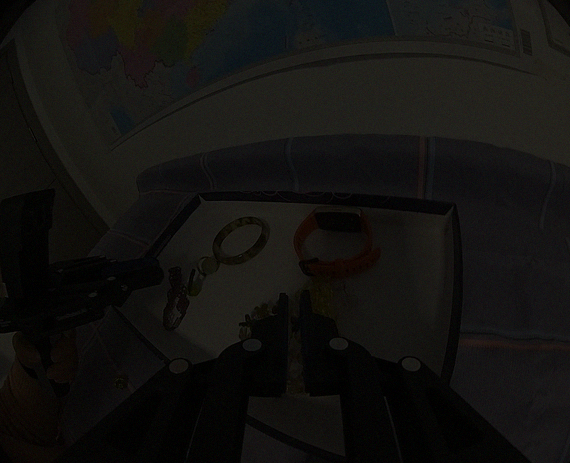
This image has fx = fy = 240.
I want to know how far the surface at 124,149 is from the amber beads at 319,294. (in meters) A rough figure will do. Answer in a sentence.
The estimated distance from the amber beads at 319,294 to the surface at 124,149 is 0.67 m.
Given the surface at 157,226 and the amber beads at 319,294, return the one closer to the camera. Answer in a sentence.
Between the amber beads at 319,294 and the surface at 157,226, the nearer to the camera turns out to be the amber beads at 319,294.
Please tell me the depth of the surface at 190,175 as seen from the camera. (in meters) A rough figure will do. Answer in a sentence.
The camera is separated from the surface at 190,175 by 0.41 m.
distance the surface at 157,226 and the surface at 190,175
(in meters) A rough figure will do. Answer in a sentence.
Measured point to point, the surface at 157,226 and the surface at 190,175 are 0.12 m apart.
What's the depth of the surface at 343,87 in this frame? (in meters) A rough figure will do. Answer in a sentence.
Seen from the camera, the surface at 343,87 lies at a depth of 0.22 m.
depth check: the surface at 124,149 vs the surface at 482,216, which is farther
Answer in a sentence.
Comparing the surface at 482,216 and the surface at 124,149, the more distant object is the surface at 124,149.
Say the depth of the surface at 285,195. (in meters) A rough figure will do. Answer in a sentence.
From where the picture was taken, the surface at 285,195 is about 0.23 m away.
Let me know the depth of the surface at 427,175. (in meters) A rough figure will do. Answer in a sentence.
In camera coordinates, the surface at 427,175 has a depth of 0.22 m.
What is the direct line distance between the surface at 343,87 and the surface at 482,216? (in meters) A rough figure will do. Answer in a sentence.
The estimated distance from the surface at 482,216 to the surface at 343,87 is 0.19 m.
